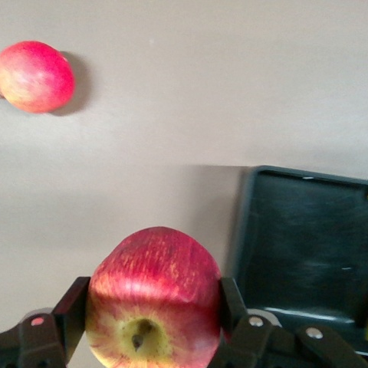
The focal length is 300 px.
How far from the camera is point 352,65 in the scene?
1.113 feet

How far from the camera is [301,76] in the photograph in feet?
1.127

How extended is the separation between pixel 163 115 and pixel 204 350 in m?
0.279

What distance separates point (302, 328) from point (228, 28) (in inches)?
12.77

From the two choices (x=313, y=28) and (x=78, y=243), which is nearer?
(x=313, y=28)

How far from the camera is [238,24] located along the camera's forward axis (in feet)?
1.110

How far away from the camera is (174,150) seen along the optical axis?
0.363 m

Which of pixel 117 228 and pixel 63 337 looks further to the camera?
pixel 117 228

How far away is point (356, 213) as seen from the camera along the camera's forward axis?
0.363 meters

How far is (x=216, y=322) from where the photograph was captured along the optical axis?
132 millimetres

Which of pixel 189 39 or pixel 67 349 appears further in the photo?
pixel 189 39

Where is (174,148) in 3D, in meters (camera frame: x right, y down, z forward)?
(-0.011, -0.042, 0.363)

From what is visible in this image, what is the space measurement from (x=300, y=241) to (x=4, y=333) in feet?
1.104

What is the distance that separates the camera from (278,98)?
0.348m

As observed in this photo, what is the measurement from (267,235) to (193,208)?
0.322ft

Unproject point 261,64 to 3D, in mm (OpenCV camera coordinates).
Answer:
(88, -136, 343)

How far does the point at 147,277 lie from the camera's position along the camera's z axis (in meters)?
0.129
